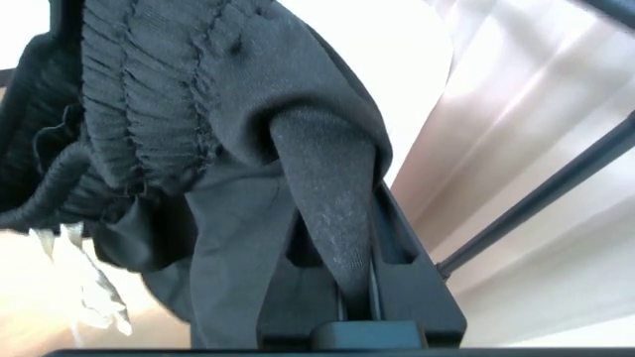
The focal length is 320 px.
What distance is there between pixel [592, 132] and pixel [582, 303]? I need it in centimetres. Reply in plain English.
Pixel [582, 303] lies at a distance from pixel [592, 132] of about 29.0 centimetres.

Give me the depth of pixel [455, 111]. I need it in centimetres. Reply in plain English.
Along the camera's viewing axis, pixel [455, 111] is 55.6 centimetres out.

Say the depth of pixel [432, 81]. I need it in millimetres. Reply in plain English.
Pixel [432, 81] is at a depth of 478 millimetres.

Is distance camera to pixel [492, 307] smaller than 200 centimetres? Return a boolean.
True

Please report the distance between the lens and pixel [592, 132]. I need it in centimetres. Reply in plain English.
Seen from the camera, pixel [592, 132] lies at a depth of 37.6 centimetres.

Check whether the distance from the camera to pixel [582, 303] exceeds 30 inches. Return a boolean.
False

